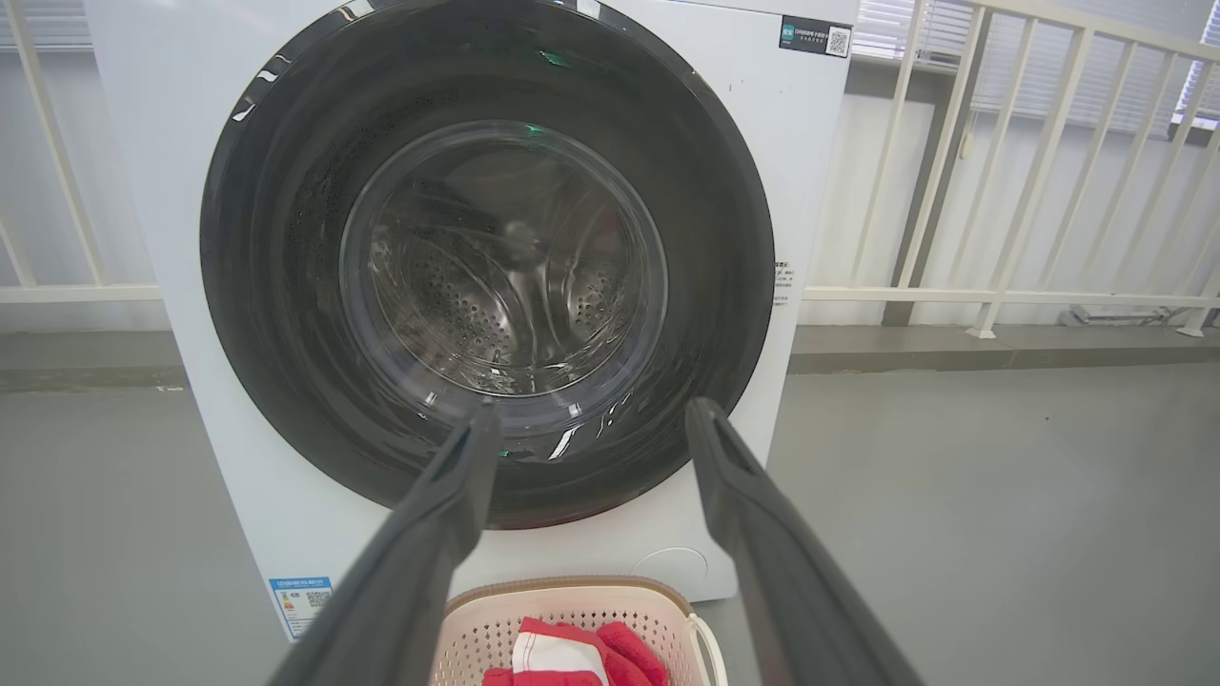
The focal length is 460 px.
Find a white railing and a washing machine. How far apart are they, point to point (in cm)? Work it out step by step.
White railing: at (1094, 30), depth: about 117.3 cm
Washing machine: at (595, 163), depth: about 38.5 cm
Difference in the image plane: about 155.4 cm
Depth difference = 117.3 - 38.5 = 78.8 cm
Distance = sqrt(difference in the image plane^2 + depth difference^2) = sqrt(155.4^2 + 78.8^2) = 174.2 cm
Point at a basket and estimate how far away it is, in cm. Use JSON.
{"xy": [586, 601], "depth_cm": 50.9}
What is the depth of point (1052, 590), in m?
0.728
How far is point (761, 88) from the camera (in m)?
0.390
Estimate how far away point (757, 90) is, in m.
0.390
